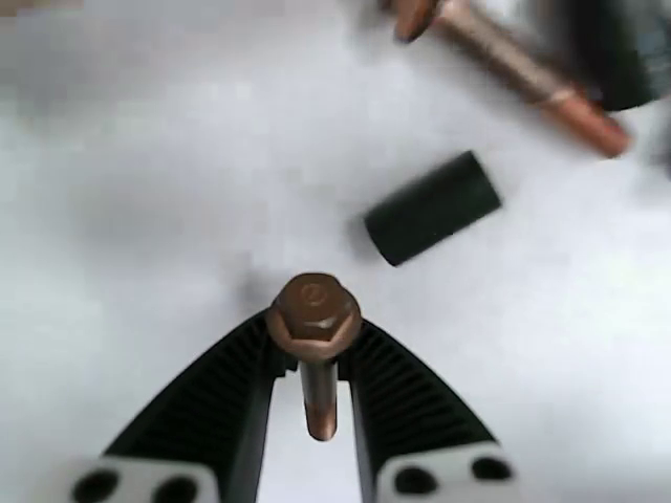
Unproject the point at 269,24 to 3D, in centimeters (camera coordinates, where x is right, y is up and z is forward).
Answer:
(-1.2, 4.7, 10.2)

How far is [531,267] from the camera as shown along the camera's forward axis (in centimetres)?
14.0

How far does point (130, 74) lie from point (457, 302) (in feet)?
0.360

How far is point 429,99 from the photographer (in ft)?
0.364

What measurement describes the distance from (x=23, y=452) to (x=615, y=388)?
235mm

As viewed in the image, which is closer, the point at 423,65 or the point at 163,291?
the point at 423,65

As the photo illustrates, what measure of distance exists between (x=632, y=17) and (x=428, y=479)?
9.9 centimetres

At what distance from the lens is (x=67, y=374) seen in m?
0.169

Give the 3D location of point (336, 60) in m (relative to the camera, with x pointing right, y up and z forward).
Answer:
(0.002, 0.041, 0.106)

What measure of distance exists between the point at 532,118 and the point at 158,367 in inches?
5.53

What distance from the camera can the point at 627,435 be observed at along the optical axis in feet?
0.621

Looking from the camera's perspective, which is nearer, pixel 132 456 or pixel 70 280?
pixel 132 456

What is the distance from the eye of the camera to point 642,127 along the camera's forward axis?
0.117m

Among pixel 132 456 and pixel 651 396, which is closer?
pixel 132 456

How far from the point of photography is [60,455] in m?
0.198

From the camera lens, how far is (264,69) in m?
0.107

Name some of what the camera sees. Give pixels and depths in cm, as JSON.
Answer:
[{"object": "copper bolt", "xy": [316, 324], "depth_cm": 10.0}, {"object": "loose black sleeve", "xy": [432, 208], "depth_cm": 12.6}]

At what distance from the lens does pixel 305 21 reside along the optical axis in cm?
10.2
